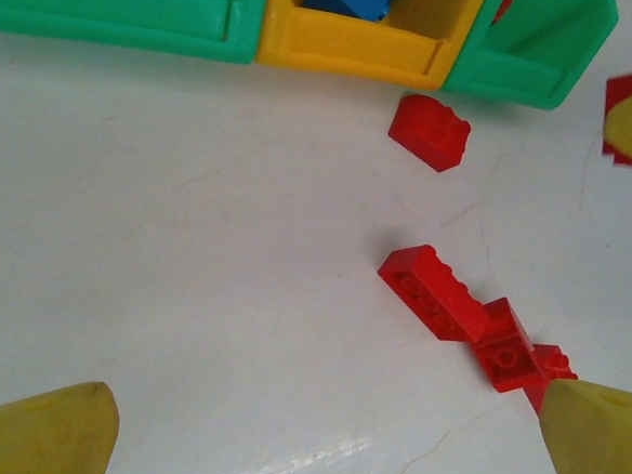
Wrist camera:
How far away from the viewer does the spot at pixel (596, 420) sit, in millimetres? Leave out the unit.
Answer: 75
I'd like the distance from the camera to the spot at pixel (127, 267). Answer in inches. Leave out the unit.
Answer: 7.6
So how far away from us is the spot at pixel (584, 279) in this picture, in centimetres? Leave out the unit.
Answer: 35.3
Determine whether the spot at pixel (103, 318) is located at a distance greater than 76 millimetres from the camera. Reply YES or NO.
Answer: YES
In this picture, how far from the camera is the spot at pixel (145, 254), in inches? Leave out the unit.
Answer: 7.8
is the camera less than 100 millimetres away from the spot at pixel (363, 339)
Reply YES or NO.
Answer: NO
